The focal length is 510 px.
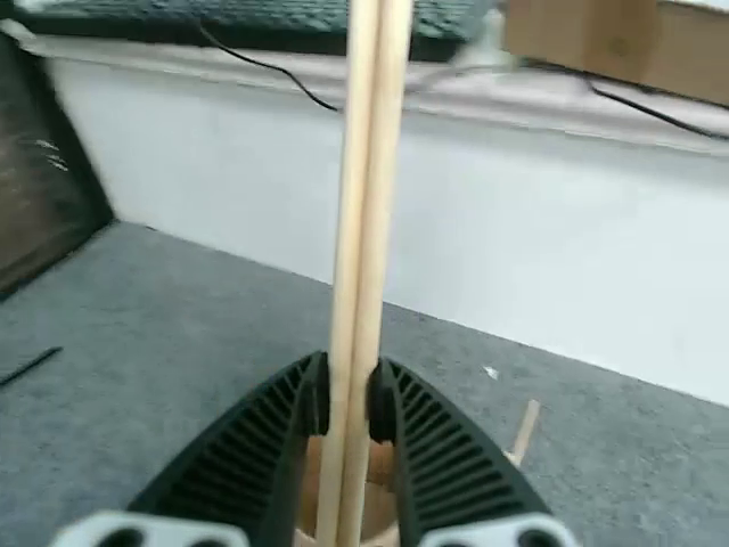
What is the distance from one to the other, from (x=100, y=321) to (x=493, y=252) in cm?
44.3

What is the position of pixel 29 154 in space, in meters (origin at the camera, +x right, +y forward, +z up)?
(-0.433, 0.641, 0.149)

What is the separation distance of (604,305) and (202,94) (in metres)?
0.43

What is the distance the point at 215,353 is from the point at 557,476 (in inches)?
13.67

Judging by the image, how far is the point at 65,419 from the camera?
1.591 ft

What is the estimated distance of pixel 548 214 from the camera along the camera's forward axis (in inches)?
16.53

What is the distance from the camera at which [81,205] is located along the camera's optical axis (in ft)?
2.35

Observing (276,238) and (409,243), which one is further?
(276,238)

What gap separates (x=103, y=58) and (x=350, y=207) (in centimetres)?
53.8

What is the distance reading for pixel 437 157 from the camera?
0.43 meters

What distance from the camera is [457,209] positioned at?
17.97 inches

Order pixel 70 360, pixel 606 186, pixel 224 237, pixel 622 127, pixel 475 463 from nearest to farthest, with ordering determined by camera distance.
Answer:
pixel 475 463
pixel 622 127
pixel 606 186
pixel 70 360
pixel 224 237

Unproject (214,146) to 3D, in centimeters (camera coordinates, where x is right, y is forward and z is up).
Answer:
(-17.3, 55.0, 13.6)

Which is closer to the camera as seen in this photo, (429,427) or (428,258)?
(429,427)

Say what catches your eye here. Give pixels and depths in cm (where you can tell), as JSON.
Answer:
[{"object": "black cable", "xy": [294, 79]}, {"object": "dark keyboard-like slab", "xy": [228, 17], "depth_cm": 42.0}, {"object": "white panel", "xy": [547, 252], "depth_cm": 44.2}, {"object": "cardboard box", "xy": [615, 39], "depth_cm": 30.6}]

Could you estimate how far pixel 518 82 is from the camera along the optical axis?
349mm

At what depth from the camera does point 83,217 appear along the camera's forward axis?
2.371ft

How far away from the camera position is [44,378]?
52.6cm
